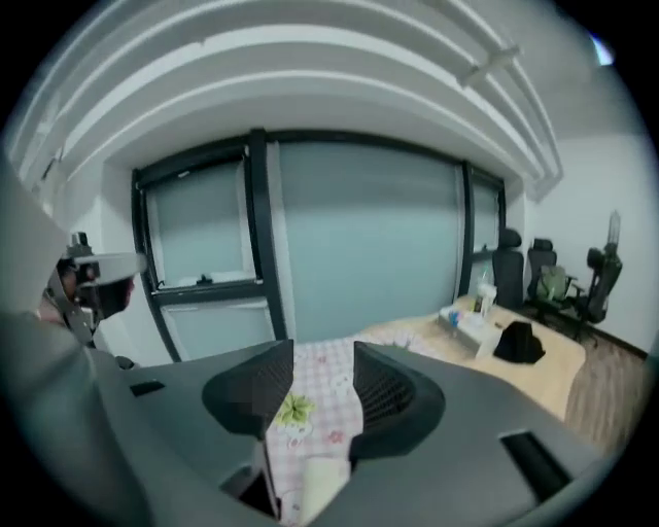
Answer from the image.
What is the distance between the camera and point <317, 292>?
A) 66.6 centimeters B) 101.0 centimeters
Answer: B)
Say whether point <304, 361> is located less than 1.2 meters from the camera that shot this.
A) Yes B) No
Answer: A)
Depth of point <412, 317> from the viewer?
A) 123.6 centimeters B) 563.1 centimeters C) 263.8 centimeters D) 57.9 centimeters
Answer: A)
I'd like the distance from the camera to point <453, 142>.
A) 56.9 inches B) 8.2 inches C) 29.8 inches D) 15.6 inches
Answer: C)
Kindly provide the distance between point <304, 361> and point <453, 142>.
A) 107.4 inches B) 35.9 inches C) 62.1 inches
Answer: C)
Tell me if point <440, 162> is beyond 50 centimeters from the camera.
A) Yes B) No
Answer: A)
